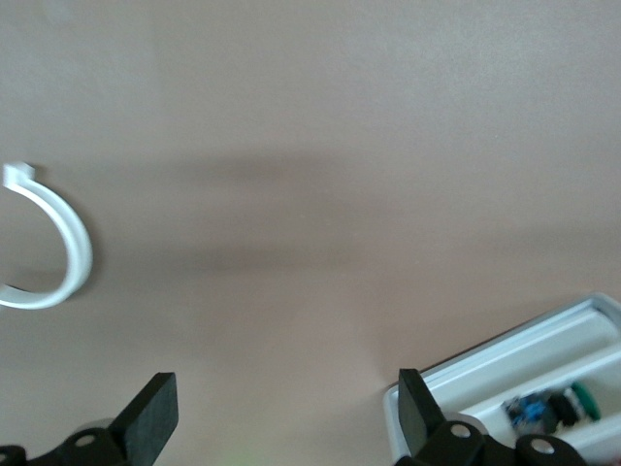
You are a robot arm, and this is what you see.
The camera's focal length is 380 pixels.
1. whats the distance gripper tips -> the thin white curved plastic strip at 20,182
It's 41.4 cm.
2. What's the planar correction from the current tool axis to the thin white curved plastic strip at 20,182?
It's 31.1 cm left and 10.1 cm up.
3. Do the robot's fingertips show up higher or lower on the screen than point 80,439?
In the picture, the robot's fingertips appear higher than point 80,439.
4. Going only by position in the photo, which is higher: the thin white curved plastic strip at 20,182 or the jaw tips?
In the photo, the thin white curved plastic strip at 20,182 appears higher than the jaw tips.
